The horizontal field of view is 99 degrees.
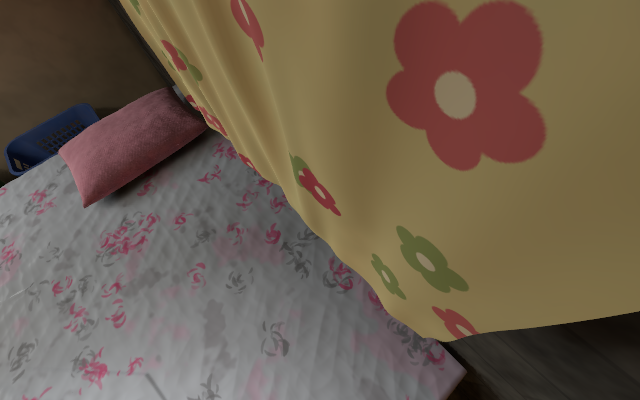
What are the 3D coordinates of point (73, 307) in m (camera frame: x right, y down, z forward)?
(-0.901, 0.393, 1.003)

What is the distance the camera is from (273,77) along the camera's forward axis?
0.650 ft

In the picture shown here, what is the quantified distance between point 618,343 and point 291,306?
0.776 meters

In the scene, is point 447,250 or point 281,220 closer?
point 447,250

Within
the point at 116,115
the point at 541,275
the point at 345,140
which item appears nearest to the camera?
the point at 541,275

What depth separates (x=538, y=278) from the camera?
12.4 centimetres

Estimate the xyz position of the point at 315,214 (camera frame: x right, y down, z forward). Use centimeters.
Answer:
(-0.6, 1.9, 36.7)

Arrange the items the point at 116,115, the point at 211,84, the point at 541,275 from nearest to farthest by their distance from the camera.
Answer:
1. the point at 541,275
2. the point at 211,84
3. the point at 116,115

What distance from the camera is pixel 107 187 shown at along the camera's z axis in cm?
116.4

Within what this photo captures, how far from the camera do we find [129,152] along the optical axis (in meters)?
1.182

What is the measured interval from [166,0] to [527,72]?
35.7cm

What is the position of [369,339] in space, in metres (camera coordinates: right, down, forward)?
(0.154, 0.435, 0.854)

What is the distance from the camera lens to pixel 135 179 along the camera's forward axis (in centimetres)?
126.8

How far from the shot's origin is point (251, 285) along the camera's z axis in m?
0.975

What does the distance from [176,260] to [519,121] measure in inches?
46.16

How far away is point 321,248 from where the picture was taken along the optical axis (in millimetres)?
1013

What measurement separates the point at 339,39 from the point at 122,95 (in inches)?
104.29

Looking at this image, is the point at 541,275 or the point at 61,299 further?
the point at 61,299

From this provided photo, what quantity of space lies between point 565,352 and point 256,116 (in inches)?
21.58

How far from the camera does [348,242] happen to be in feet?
1.144

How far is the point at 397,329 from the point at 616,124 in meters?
0.917

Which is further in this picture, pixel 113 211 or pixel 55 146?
pixel 55 146

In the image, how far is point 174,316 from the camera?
94.9cm
